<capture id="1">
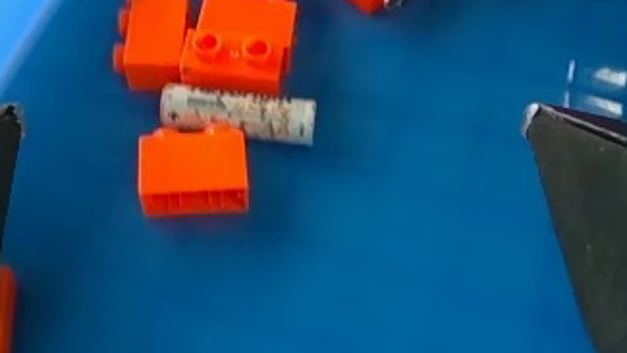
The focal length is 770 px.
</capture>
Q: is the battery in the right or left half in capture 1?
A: left
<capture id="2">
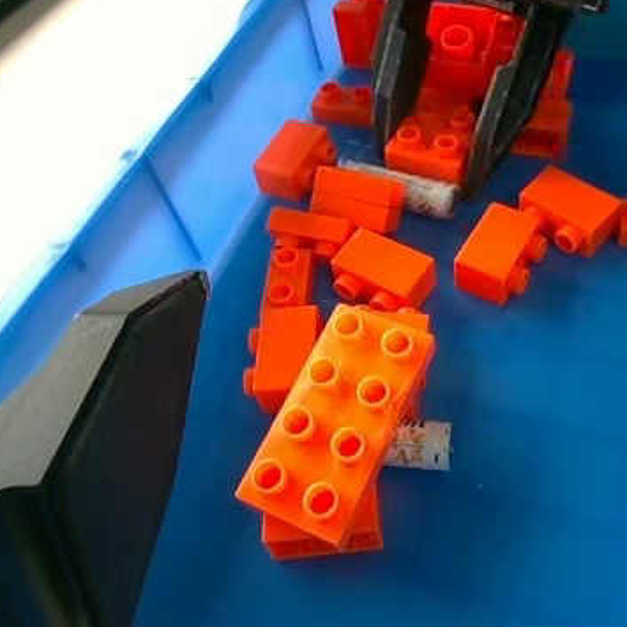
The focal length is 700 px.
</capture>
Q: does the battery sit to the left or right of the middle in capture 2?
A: right
